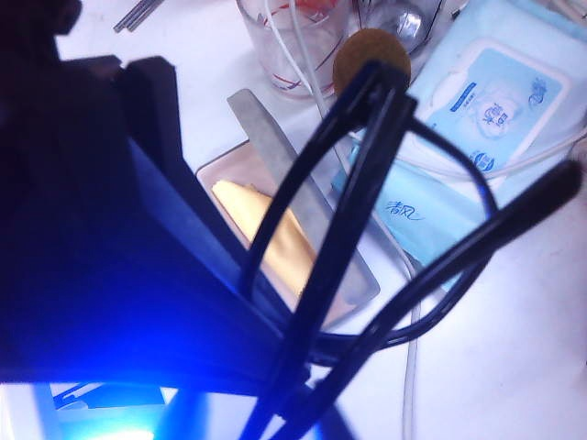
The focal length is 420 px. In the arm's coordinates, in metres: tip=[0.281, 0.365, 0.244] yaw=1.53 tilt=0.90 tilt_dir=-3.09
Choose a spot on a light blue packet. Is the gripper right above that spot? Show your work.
Light blue packet: pixel (485, 100)
Spot straight below the gripper: (259, 380)
Error right in the picture ≈ 0.117 m
Error up in the picture ≈ 0.181 m
Picture right, in the arm's axes = (cos(yaw), sin(yaw)) = (cos(1.53), sin(1.53)) = (0.041, 0.999)
Picture up, in the arm's axes = (-sin(yaw), cos(yaw)) = (-0.999, 0.041)
Move = error right × picture right + error up × picture up = 0.117 × (0.041, 0.999) + 0.181 × (-0.999, 0.041) = (-0.176, 0.124) m
Target = tip + move = (0.281, 0.365) + (-0.176, 0.124) = (0.105, 0.489) m
Distance to move = √((-0.176)² + 0.124²) = 0.215 m
Lined up (within 0.02 m)? 0.215 ≥ 0.02, so no
